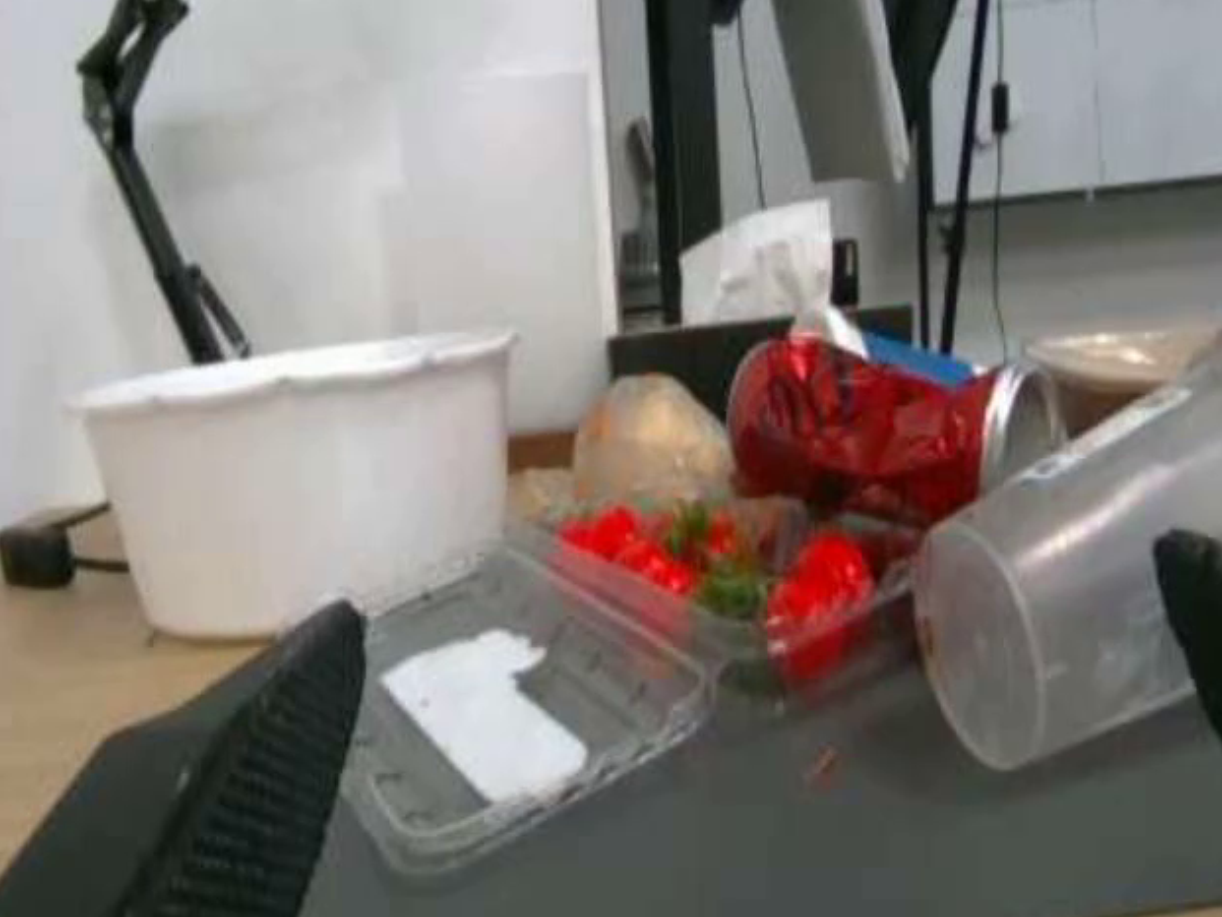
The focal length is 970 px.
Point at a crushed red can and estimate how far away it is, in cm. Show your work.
Location: (841, 429)
Opposite edges: (881, 517), (903, 365)
Apparent size = √((903 − 881)² + (517 − 365)²) = 154 px
Actual size ≈ 6.3 cm
Depth = focal length × actual size / apparent size = 970 × 6.3 / 154 = 39.7 cm
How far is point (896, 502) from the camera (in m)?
0.358
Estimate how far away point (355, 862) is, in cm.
26.4
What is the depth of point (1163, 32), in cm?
253.2
